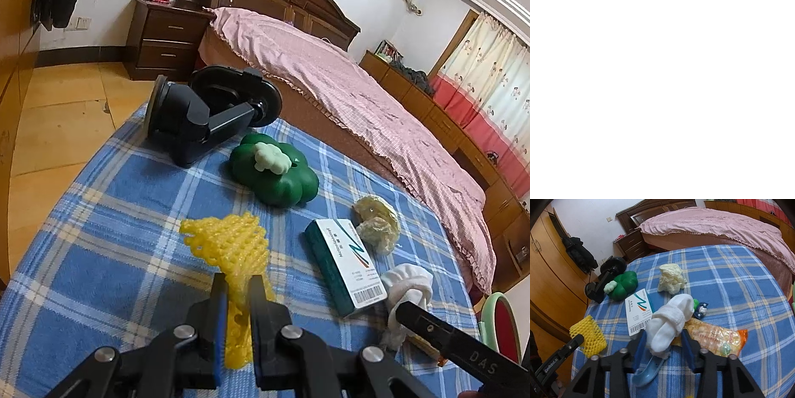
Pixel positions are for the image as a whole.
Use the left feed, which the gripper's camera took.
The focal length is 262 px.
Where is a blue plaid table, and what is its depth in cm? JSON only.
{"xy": [109, 257], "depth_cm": 15.3}
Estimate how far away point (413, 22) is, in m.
2.290
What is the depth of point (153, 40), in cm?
122.8
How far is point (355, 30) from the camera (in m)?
2.219
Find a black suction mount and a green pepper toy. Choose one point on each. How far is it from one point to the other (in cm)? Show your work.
Black suction mount: pixel (202, 112), depth ≈ 21.5 cm
Green pepper toy: pixel (275, 176), depth ≈ 23.0 cm
Gap in the image plane ≈ 8.4 cm
Depth gap = 23.0 - 21.5 = 1.5 cm
Straight-line distance = √(gap in the image plane² + depth gap²) = √(8.4² + 1.5²) = 8.5 cm
